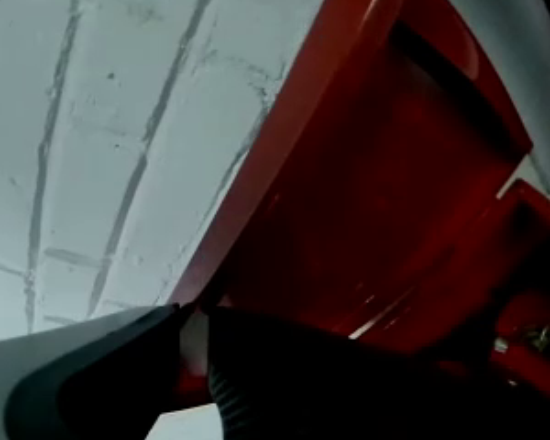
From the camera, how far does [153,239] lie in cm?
18.4

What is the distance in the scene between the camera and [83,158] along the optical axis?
0.438ft

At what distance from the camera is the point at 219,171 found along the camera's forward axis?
0.16 meters

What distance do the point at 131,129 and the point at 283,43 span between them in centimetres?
9.4

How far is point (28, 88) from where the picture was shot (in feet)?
0.32

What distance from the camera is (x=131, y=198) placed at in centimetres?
16.0

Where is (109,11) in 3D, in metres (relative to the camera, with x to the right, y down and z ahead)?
(-0.073, -0.097, 0.090)

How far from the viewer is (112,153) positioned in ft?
0.45

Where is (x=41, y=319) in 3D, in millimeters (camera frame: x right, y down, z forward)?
(-228, 113, 215)

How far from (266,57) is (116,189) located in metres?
0.12

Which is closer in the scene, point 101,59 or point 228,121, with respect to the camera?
point 101,59

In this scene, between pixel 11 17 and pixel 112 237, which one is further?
pixel 112 237

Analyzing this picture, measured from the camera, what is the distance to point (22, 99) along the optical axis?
0.10m

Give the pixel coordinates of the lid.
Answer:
(384,169)

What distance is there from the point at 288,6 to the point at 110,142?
120 mm

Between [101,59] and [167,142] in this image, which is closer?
[101,59]

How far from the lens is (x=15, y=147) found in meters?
0.12

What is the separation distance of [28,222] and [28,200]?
0.068ft
